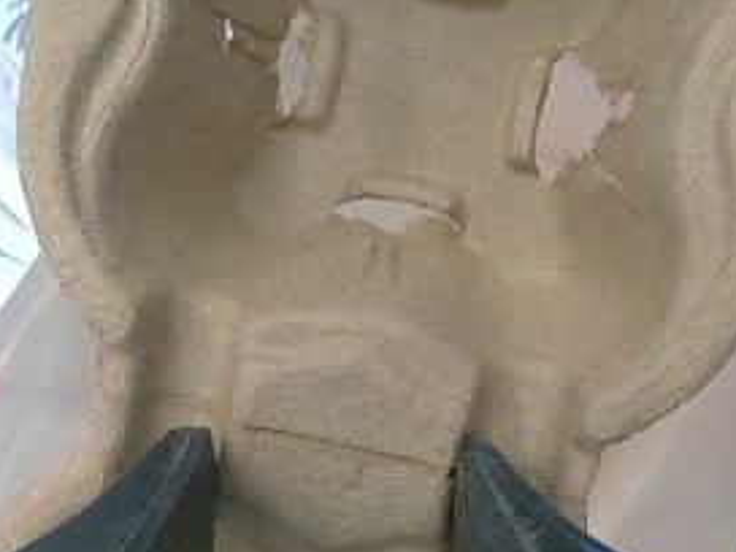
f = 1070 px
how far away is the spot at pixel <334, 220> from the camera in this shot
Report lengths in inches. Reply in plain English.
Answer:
The camera is 7.1 in from the spot at pixel <334, 220>.
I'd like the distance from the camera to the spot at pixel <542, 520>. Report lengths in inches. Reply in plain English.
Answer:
4.2 in, roughly.
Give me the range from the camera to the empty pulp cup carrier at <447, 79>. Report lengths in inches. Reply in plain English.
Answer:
About 7.1 in.
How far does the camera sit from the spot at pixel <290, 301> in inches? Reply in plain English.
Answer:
Roughly 6.0 in from the viewpoint.
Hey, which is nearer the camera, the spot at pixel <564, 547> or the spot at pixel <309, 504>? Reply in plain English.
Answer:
The spot at pixel <564, 547> is closer to the camera.
